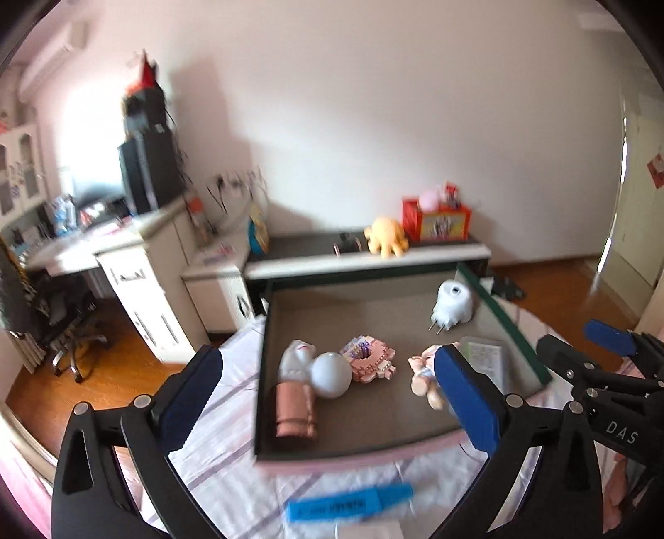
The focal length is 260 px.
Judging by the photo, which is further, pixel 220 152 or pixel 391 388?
pixel 220 152

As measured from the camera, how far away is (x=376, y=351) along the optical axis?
25.8 cm

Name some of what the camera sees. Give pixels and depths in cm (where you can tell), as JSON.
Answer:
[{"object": "blue marker", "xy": [349, 504]}, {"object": "bed", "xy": [224, 414], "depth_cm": 22.6}, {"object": "shallow tray", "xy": [265, 373], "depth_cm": 22.5}]

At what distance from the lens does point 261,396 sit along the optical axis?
0.198m

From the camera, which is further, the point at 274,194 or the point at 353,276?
the point at 274,194

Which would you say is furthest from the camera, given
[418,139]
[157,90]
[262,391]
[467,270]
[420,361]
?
[418,139]

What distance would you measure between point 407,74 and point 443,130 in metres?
0.362

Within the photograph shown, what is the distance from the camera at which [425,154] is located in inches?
46.28

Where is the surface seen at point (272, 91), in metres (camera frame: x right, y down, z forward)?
(-0.252, -0.863, 0.972)

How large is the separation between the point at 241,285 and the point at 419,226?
867 mm

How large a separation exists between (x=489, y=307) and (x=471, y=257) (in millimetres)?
935

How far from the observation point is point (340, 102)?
3.369ft

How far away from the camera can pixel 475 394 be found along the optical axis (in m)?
0.068

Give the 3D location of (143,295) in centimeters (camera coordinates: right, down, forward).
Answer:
(-76.7, 9.5, 87.4)

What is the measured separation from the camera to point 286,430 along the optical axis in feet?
0.572

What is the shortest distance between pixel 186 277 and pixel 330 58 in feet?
4.038

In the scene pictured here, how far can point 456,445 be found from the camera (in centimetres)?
17.8

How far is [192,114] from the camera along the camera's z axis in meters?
0.974
